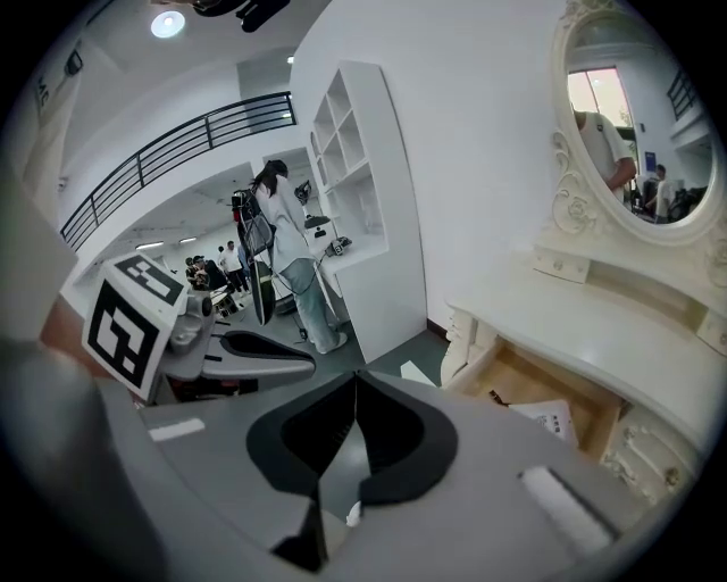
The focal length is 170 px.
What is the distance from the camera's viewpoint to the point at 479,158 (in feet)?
1.624

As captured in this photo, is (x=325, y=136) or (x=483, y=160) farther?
(x=325, y=136)

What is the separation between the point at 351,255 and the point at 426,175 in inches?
24.42

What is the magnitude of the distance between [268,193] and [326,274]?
59.6 cm

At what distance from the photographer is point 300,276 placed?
1028 millimetres

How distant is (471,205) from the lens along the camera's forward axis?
2.064 ft

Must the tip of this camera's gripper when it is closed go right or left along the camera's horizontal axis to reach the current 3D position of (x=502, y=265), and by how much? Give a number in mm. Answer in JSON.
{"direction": "right", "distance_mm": 473}

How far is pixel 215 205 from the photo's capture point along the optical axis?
9.367 ft

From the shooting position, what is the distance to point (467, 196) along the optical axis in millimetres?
630

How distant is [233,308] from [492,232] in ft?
11.497

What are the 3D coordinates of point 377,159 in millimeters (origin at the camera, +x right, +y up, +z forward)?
(82, 672, 762)

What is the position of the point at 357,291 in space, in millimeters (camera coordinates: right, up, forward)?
(-26, -11, 957)

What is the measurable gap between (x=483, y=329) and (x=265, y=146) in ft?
11.639

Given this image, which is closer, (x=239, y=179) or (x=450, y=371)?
(x=450, y=371)

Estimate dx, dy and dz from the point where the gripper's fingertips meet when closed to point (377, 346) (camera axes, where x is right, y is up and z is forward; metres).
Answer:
(0.117, -0.343, 1.056)

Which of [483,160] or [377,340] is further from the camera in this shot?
[377,340]

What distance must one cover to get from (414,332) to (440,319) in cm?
22.9

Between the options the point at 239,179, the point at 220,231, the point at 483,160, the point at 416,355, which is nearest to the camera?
the point at 483,160

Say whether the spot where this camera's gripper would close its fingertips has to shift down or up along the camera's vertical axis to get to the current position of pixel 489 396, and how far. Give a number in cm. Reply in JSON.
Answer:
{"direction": "down", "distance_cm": 17.1}

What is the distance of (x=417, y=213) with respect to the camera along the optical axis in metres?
0.957

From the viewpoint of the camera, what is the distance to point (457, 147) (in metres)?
0.549

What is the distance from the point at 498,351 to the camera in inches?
13.52

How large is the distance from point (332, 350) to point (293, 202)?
1.146m

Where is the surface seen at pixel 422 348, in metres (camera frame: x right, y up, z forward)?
(0.439, -0.430, 1.180)

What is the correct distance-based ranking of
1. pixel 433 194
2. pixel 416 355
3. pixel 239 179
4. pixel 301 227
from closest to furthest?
1. pixel 433 194
2. pixel 301 227
3. pixel 416 355
4. pixel 239 179

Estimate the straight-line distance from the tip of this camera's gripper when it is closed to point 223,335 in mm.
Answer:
127

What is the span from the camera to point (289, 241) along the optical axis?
0.944 m
